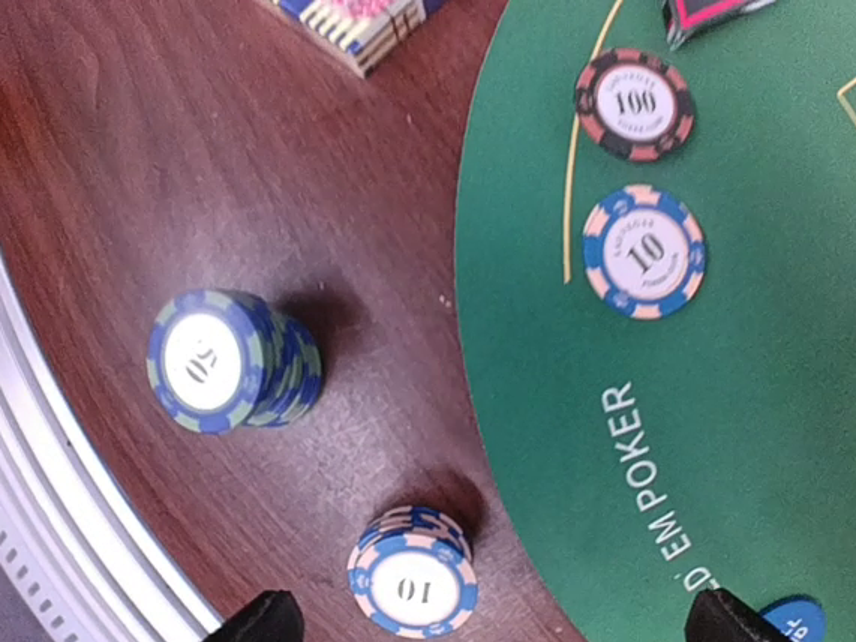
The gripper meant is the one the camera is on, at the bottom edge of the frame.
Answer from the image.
Query: Distance from the end of the fingers to the chip at 634,101, please. Use centimeters. Digits only.
Result: 15.4
